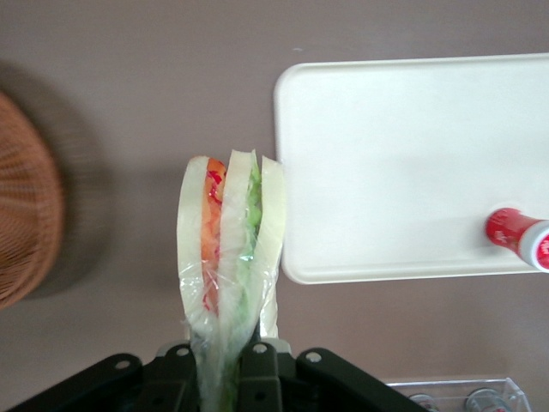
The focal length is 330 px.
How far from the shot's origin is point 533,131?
15.62 inches

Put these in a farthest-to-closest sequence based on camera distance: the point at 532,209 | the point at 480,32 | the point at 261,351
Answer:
the point at 532,209 > the point at 480,32 > the point at 261,351

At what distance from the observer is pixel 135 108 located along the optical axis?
1.270 feet

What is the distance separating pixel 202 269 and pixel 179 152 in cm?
30.0

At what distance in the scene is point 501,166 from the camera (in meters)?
0.41

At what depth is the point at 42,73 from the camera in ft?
1.23

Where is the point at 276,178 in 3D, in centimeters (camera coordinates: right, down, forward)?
(0.0, -1.4, 15.3)

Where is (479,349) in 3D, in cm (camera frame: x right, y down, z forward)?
(29.3, 20.1, 47.7)

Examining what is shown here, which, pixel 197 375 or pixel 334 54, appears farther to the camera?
pixel 334 54

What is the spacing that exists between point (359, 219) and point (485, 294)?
0.21 metres

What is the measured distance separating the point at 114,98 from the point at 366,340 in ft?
1.49

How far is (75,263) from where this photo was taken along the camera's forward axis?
436 millimetres

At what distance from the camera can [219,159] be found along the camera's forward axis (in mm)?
404

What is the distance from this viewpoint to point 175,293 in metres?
0.45

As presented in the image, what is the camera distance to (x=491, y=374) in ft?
1.60

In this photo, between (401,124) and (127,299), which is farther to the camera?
(127,299)

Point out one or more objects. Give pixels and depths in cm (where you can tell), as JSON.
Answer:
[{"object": "basket", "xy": [21, 223], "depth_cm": 40.7}, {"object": "tray", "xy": [403, 163], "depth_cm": 40.5}, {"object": "clear-wrapped sandwich", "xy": [230, 249]}]

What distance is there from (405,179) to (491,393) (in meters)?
0.36
